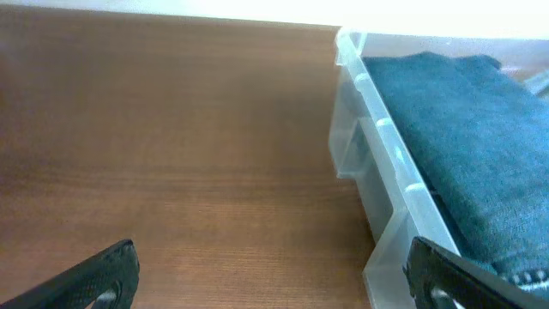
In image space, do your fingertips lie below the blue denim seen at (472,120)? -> yes
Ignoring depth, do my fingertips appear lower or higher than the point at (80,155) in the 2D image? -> lower
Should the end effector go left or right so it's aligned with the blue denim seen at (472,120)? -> right
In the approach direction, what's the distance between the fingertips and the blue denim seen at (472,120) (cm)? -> about 13 centimeters
